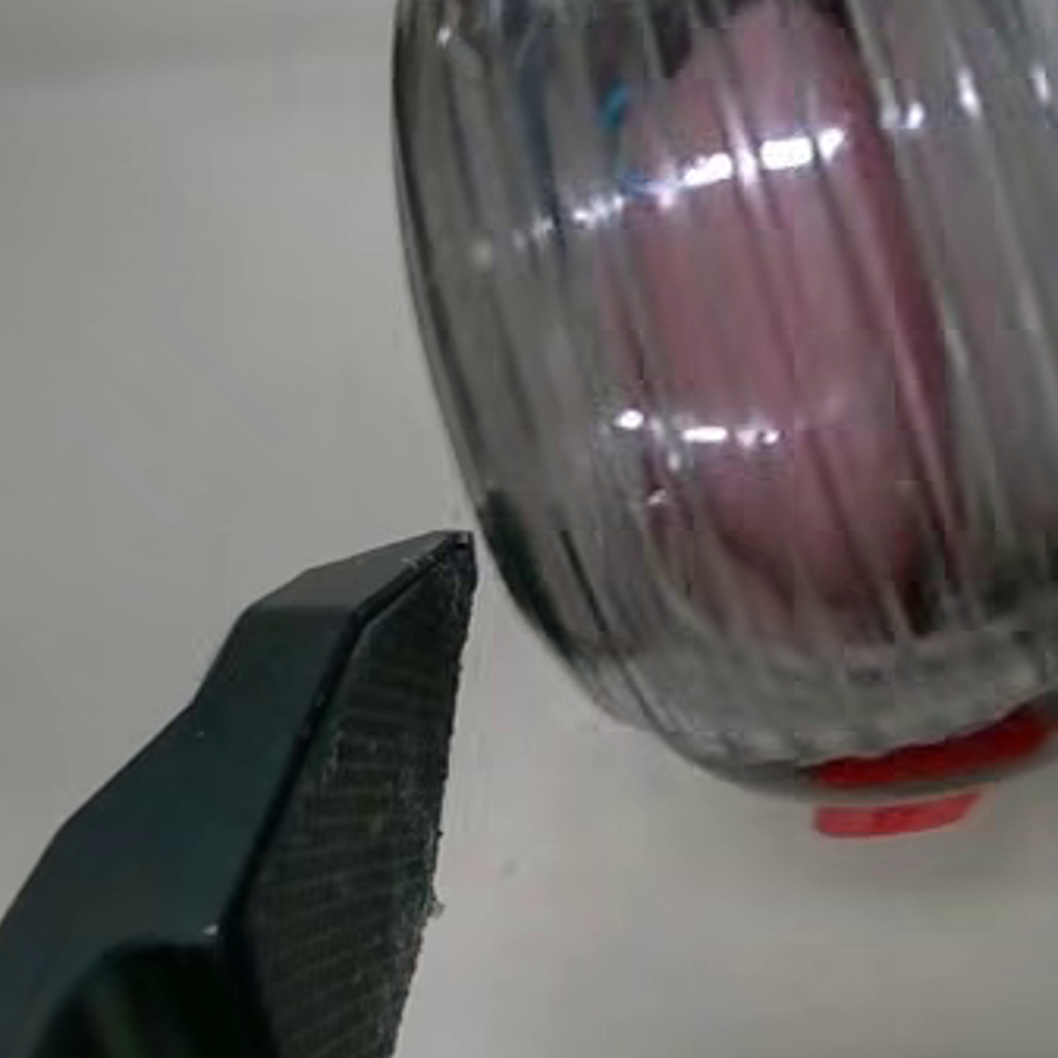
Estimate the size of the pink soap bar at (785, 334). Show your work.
True size ≈ 4.2 cm
Endpoints: (722, 30), (842, 608)
Size in pixels = √((842 − 722)² + (608 − 30)²) = 590 px
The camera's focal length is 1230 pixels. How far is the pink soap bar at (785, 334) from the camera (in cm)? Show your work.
Distance = focal length × true size / size in pixels = 1230 × 4.2 / 590 = 8.8 cm
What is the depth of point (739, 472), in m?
0.085
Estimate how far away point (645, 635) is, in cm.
9.0
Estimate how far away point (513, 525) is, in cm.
9.2
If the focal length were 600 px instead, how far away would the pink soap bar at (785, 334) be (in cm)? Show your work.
Distance = focal length × true size / size in pixels = 600 × 4.2 / 590 = 4.3 cm
